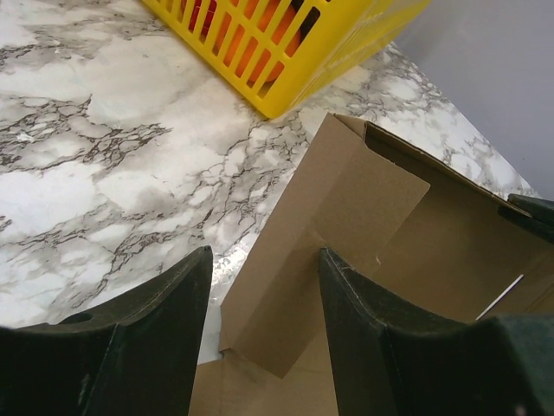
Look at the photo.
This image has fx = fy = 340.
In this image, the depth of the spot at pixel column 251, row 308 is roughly 0.163 m.
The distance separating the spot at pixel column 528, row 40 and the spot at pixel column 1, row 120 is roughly 0.723 m.
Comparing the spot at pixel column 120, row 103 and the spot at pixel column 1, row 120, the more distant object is the spot at pixel column 120, row 103.
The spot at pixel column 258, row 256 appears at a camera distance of 0.168 m.
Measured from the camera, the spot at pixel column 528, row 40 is 0.560 m away.
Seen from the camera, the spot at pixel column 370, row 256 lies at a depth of 0.144 m.
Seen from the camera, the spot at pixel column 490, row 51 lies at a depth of 0.597 m.
